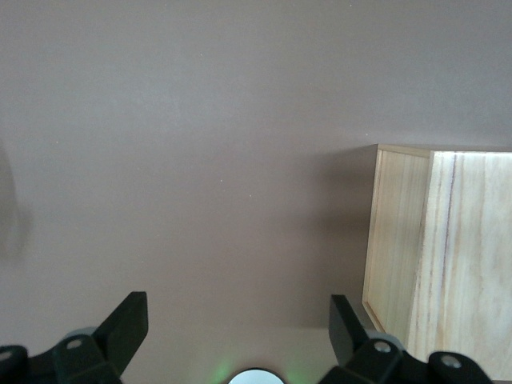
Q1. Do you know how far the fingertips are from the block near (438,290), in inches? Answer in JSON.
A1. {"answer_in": 15.3}

